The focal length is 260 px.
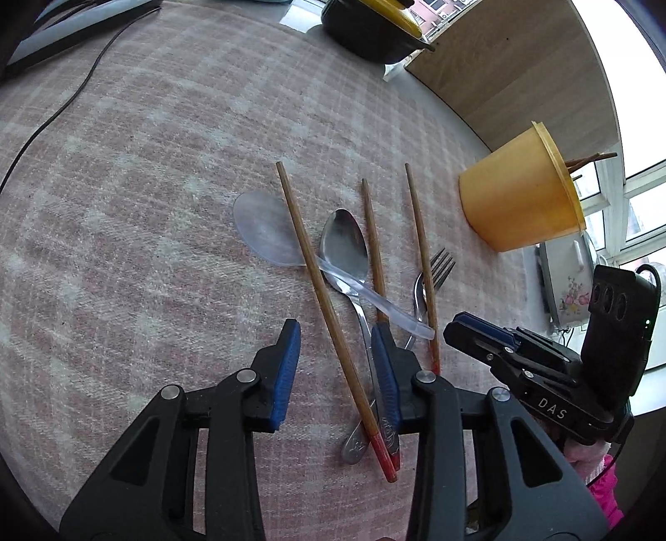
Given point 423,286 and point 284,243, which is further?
point 423,286

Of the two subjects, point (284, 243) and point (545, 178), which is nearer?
point (284, 243)

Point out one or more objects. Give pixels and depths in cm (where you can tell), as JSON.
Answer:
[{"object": "clear plastic spoon", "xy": [267, 231]}, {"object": "metal spoon", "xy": [344, 246], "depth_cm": 15.8}, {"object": "wooden board", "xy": [512, 71]}]

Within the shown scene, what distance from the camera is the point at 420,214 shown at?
215 mm

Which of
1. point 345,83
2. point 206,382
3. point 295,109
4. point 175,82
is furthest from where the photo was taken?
point 345,83

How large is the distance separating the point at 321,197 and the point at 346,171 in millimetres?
36

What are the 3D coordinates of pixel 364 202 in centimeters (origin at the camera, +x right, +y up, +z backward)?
(2.2, 4.5, -18.7)

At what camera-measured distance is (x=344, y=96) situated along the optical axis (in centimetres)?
21.7

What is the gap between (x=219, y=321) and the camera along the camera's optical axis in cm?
11.4

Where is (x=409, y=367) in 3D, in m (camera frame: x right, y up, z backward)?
(0.027, -0.038, -0.084)

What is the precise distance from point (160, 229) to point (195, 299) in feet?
0.133

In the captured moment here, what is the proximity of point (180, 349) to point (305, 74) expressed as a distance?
0.807 ft

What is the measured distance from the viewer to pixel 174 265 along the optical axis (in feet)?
0.353

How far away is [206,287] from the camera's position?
0.114 metres

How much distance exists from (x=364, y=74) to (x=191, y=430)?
36.3 cm

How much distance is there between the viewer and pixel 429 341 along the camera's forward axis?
0.187 meters

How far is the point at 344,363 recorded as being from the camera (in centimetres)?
13.6

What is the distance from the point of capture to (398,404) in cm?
6.8
